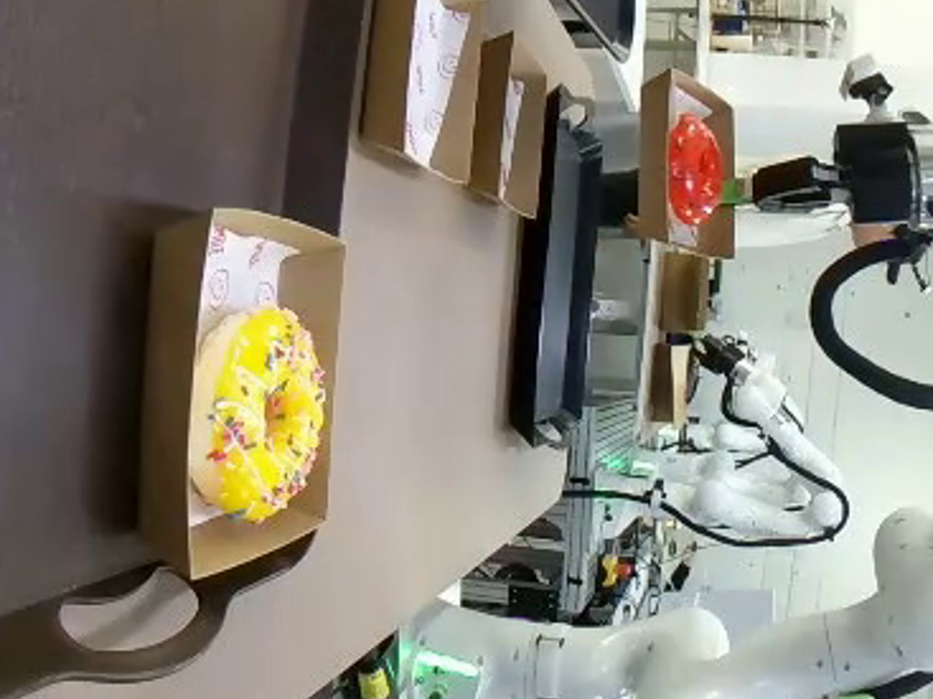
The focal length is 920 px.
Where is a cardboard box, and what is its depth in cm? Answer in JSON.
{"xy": [222, 545], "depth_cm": 38.5}
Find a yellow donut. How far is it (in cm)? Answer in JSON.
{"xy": [255, 387], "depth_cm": 37.3}
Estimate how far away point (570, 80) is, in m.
1.087
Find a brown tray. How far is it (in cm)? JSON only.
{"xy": [125, 49], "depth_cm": 30.7}
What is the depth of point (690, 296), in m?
2.710
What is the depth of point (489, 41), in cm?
71.4
